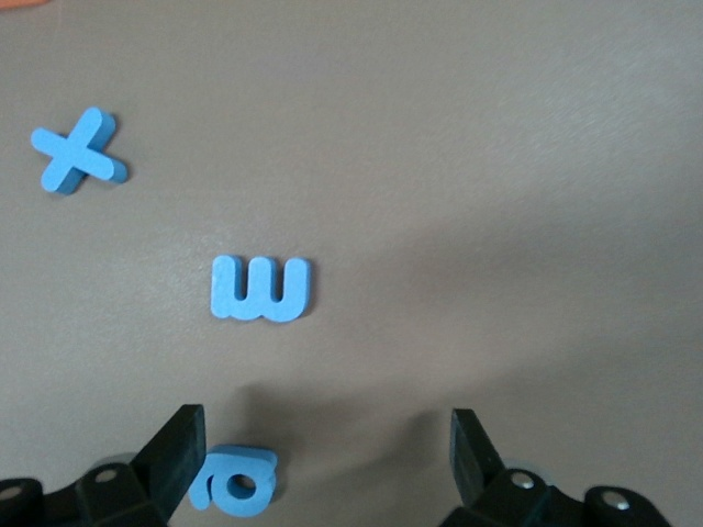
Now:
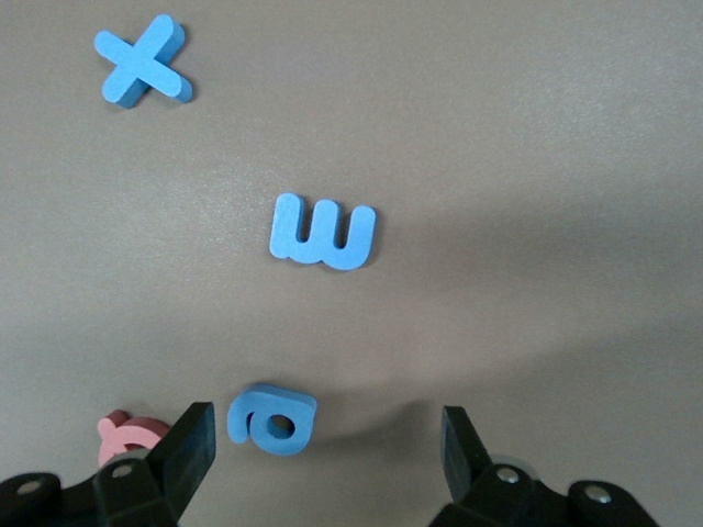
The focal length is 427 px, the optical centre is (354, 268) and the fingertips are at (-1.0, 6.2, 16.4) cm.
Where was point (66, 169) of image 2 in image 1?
[14, 258]
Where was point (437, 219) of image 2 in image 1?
[369, 259]
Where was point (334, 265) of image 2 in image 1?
[274, 318]
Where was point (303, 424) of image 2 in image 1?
[264, 481]
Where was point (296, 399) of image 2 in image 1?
[254, 456]
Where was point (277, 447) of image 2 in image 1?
[240, 508]
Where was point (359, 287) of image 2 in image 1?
[304, 335]
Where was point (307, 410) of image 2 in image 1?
[265, 465]
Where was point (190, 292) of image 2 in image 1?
[142, 362]
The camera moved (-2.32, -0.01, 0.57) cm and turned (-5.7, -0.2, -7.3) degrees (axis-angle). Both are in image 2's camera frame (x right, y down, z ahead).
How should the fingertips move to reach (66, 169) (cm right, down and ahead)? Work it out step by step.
In image 1: (14, 258)
Lens distortion: small
Corrected for the turn = (14, 258) rotated by (5.7, 0.2, 7.3) degrees = (19, 172)
Parallax in x = 19 - 66 = -47 px
Pixels from centre = 19 - 354 = -335 px
Depth = (focal length * move right - pixels from centre * move ahead) / parallax = (427 * (-2.32) - (-335) * 0.57) / (-47) = (-990.64 - (-190.95)) / (-47) = -799.69 / (-47) = 17.0 cm
Right of the camera = (x - centre x) * depth / focal length = (66 - 354) * 17.0 / 427 = -11.5 cm
Down from the camera = (y - centre y) * depth / focal length = (169 - 268) * 17.0 / 427 = -3.9 cm
From the fingertips = (right, down, depth) - fingertips = (-11.5, -3.9, 17.0) - (-1.0, 6.2, 16.4) = (-10.5, -10.1, 0.6) cm
Between the fingers? no
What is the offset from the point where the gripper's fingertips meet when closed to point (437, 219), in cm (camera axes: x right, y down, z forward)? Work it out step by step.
In image 1: (369, 259)
Lens distortion: small
Corrected for the turn = (369, 259) rotated by (5.7, 0.2, 7.3) degrees = (374, 218)
Parallax in x = 374 - 437 = -63 px
Pixels from centre = 374 - 354 = 20 px
Depth = (focal length * move right - pixels from centre * move ahead) / parallax = (427 * (-2.32) - 20 * 0.57) / (-63) = (-990.64 - 11.4) / (-63) = -1002.04 / (-63) = 15.9 cm
Right of the camera = (x - centre x) * depth / focal length = (437 - 354) * 15.9 / 427 = 3.1 cm
Down from the camera = (y - centre y) * depth / focal length = (219 - 268) * 15.9 / 427 = -1.8 cm
From the fingertips = (right, down, depth) - fingertips = (3.1, -1.8, 15.9) - (-1.0, 6.2, 16.4) = (4.1, -8.0, -0.5) cm
Between the fingers? no
